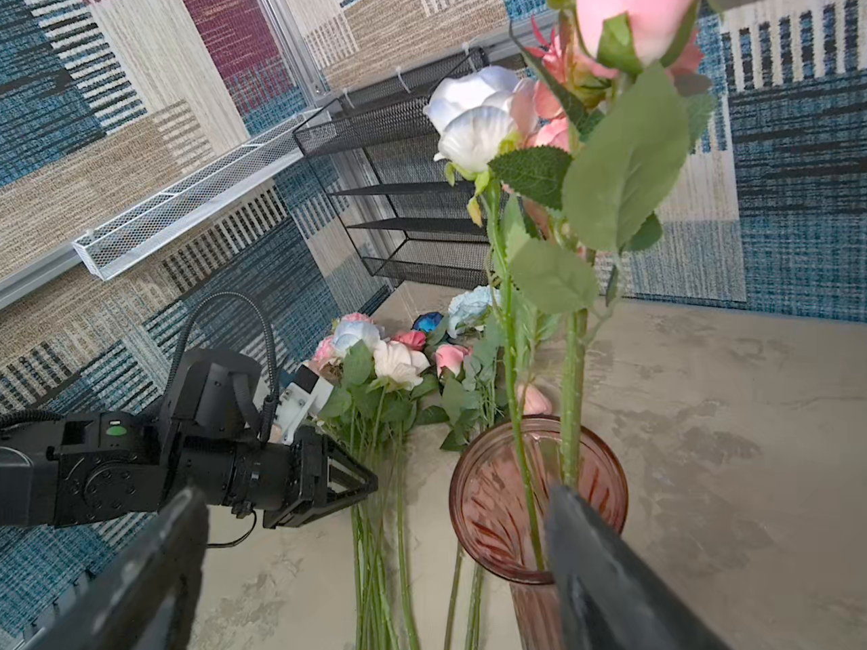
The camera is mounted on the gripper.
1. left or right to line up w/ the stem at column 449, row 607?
right
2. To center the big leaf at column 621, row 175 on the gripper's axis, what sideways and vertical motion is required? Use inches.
right 4.1 in, then up 1.2 in
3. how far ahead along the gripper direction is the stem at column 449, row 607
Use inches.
7.5 in
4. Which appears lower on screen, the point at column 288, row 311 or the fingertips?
the fingertips
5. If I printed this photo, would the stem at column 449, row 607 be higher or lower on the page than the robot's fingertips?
lower
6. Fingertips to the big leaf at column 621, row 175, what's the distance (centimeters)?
17.0 cm
